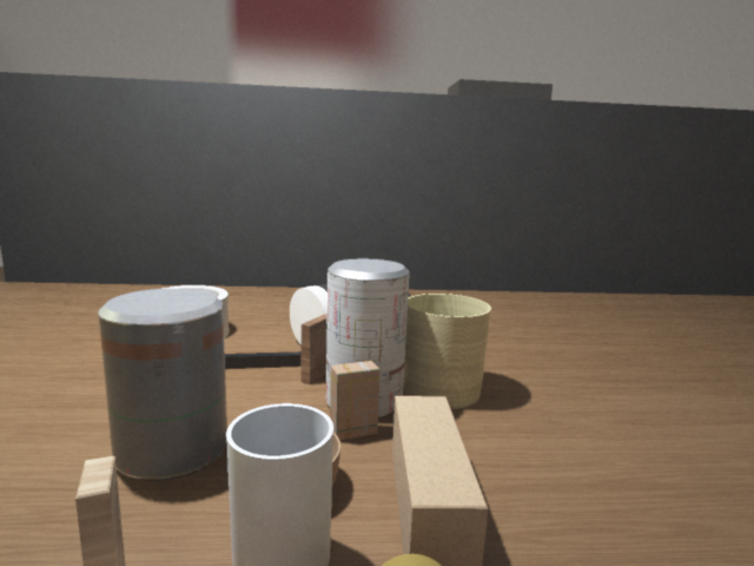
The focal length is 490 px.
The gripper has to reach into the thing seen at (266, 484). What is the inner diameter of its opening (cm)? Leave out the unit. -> 5
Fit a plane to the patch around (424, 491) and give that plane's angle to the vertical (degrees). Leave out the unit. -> 90
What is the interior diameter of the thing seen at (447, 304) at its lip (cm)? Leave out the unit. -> 7
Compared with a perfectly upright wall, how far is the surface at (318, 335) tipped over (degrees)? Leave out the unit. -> 0
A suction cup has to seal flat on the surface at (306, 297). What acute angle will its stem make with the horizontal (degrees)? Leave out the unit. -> 1
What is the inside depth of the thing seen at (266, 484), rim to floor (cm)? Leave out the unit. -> 7
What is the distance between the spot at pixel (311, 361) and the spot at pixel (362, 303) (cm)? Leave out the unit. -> 11
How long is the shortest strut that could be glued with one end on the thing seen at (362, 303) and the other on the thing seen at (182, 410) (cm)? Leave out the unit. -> 9
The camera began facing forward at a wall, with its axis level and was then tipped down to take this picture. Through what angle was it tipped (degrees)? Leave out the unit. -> 13
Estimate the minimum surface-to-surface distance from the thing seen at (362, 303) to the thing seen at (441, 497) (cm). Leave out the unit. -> 5
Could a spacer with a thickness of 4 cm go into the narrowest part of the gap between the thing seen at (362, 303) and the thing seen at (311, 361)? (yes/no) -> No
